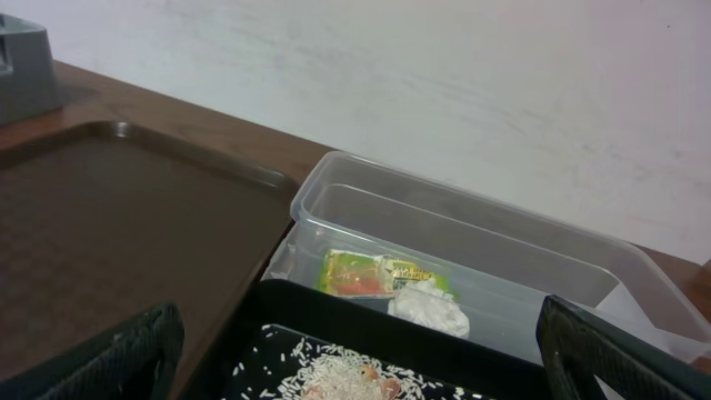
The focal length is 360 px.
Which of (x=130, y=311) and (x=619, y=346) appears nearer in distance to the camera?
(x=619, y=346)

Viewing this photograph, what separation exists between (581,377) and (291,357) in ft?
0.739

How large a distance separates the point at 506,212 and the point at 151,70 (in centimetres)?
61.2

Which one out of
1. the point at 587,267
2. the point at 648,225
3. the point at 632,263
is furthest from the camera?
the point at 648,225

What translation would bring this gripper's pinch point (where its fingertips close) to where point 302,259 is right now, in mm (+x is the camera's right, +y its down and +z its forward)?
(-40, 14, 195)

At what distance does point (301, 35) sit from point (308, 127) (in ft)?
0.476

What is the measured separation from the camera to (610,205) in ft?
1.939

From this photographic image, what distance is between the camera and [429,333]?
267 millimetres

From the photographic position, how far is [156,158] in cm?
44.6

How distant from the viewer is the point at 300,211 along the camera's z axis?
0.260 m

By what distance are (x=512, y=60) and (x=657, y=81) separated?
19.9 cm

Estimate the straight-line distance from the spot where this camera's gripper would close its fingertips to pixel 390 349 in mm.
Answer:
202

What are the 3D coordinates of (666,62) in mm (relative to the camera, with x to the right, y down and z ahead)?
(429, -186, 489)

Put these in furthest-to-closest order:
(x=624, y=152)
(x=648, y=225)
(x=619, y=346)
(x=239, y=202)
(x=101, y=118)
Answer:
(x=648, y=225) > (x=624, y=152) > (x=101, y=118) > (x=239, y=202) > (x=619, y=346)

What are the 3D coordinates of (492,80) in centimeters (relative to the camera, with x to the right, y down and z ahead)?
(20.9, -17.6, 53.5)

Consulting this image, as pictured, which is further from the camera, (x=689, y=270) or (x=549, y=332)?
(x=689, y=270)

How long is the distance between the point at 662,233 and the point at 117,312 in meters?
0.770

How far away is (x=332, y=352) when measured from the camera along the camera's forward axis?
0.907 ft

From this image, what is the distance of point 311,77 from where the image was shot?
22.76 inches

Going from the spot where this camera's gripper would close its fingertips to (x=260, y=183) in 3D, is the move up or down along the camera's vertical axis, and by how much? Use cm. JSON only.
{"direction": "up", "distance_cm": 5.3}

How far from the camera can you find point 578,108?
532 mm

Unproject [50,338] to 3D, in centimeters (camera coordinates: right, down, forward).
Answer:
(-19.6, 9.1, 23.2)

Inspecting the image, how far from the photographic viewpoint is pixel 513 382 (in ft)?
0.883

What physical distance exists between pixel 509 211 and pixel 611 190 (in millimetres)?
347

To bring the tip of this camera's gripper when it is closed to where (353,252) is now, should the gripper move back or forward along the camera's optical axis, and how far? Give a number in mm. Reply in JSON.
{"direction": "forward", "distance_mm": 179}

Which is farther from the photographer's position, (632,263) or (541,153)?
(541,153)

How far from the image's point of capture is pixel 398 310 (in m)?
0.284
